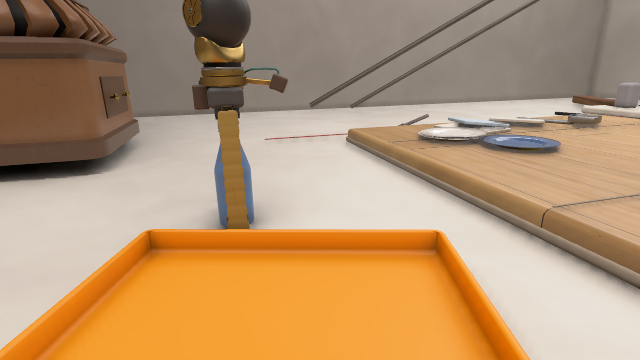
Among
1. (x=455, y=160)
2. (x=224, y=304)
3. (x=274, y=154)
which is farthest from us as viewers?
(x=274, y=154)

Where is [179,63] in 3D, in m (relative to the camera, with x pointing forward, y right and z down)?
(2.238, -0.883, -0.732)

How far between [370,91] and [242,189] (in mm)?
2261

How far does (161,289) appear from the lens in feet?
1.374

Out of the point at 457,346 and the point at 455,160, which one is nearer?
the point at 457,346

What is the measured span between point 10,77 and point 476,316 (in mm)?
1076

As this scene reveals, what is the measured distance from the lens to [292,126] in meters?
1.744

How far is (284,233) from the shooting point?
493mm

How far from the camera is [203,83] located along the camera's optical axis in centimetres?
52.4

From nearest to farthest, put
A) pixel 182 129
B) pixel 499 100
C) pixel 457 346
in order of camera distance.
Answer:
pixel 457 346 < pixel 182 129 < pixel 499 100

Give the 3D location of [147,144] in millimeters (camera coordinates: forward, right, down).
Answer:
(1352, -655, -135)

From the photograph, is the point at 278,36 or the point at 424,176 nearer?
the point at 424,176

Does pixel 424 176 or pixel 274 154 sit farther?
pixel 274 154

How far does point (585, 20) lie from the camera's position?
116.91 inches

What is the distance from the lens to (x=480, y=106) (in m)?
2.536

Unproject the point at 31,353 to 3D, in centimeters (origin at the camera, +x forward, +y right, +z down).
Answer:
(30.8, -25.0, 15.0)

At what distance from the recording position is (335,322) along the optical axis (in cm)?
35.8

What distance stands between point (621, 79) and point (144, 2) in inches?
142.48

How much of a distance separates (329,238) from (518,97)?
3103 millimetres

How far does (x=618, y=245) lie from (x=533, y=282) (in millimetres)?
112

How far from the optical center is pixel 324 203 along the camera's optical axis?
708mm

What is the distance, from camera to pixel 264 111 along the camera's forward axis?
2.461m

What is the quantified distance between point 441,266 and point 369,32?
236.1 centimetres
